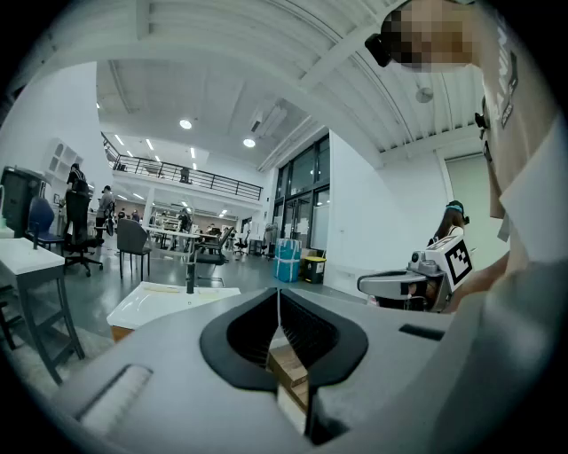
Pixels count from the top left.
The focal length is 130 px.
farther of the spot at pixel <191, 118> and the spot at pixel <362, 250>: the spot at pixel <191, 118>
est. distance the spot at pixel <362, 250> to the spot at pixel <324, 214>: 1.69 m
depth to the spot at pixel <297, 203>: 4.78 m
camera range to the spot at pixel <207, 141>: 5.53 m
depth at the spot at pixel <197, 113>: 4.19 m
